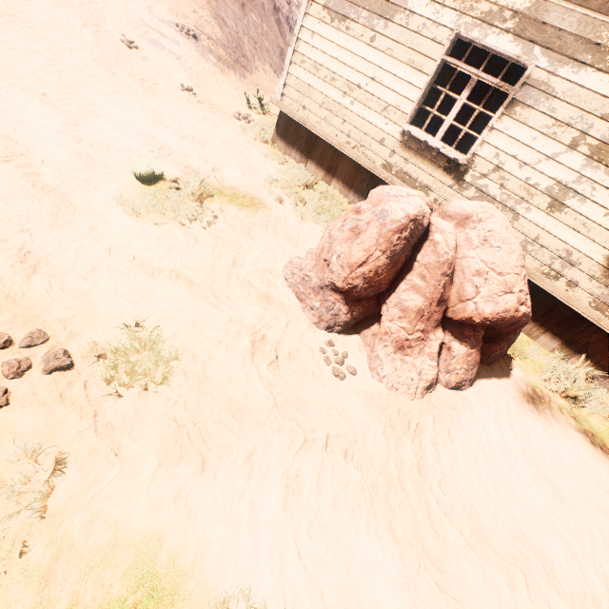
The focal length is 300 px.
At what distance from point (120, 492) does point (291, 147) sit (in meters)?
7.83

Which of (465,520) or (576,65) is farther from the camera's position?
(576,65)

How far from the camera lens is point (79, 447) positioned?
205 cm

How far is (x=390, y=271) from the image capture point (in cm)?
353

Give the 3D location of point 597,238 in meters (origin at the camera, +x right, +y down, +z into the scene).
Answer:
(4.50, -1.02, 4.69)

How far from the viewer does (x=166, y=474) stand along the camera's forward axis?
7.04 ft

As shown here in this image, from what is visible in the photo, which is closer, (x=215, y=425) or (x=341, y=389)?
(x=215, y=425)

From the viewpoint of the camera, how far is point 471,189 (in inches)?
217

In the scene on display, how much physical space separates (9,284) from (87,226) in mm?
1122

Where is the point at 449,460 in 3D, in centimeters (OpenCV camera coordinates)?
(147, 158, 309)

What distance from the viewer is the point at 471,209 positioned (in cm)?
391

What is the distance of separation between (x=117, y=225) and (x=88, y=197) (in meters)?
0.65

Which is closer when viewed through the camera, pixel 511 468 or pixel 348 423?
pixel 348 423

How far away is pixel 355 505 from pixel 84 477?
1.97 meters

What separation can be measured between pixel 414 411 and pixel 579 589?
1904mm

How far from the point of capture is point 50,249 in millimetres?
3125

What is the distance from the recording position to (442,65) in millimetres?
5238

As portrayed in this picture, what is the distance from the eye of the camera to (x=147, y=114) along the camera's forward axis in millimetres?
6457

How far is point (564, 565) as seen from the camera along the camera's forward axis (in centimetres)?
278

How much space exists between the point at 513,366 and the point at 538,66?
452 cm

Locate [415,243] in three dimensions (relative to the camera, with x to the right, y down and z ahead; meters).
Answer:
(1.34, -0.74, 3.69)

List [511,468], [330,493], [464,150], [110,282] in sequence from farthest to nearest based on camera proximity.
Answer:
[464,150] → [511,468] → [110,282] → [330,493]

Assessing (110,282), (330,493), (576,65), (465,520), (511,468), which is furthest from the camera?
(576,65)
